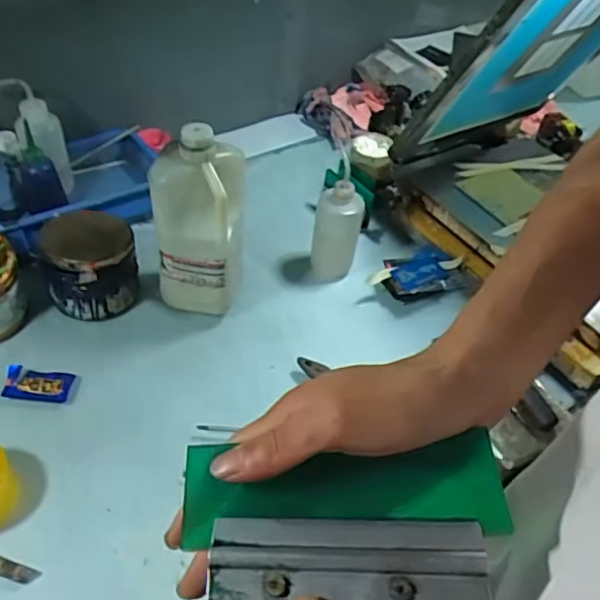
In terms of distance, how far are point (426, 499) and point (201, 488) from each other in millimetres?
110

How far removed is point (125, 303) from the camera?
0.942m

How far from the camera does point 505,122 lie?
47.64 inches

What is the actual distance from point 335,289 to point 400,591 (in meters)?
0.765

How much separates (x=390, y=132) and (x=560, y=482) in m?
0.920

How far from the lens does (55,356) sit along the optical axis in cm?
85.6

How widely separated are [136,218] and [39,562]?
598mm

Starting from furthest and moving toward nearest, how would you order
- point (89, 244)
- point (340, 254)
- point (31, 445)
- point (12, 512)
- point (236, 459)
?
point (340, 254) > point (89, 244) > point (31, 445) > point (12, 512) > point (236, 459)

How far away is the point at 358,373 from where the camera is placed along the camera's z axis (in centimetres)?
29.0

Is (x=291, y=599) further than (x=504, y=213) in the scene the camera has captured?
No

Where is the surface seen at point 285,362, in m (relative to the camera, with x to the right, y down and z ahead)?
(-0.022, 0.094, 0.887)

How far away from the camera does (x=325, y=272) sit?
1.003m

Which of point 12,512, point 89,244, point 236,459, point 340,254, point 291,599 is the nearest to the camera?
point 291,599

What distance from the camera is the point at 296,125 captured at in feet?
4.649

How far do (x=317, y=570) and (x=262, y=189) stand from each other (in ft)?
3.451

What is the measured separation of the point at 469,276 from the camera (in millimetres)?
970

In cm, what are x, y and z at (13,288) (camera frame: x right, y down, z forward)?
(-41.5, -1.7, 85.3)

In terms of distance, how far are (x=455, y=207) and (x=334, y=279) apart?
24.7 centimetres

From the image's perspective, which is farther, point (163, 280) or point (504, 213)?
point (504, 213)

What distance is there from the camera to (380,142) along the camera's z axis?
113.9 centimetres

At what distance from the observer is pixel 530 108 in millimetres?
1173

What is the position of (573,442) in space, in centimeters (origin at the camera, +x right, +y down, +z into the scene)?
(14.4, 7.5, 31.0)

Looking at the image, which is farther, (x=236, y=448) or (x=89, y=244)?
(x=89, y=244)
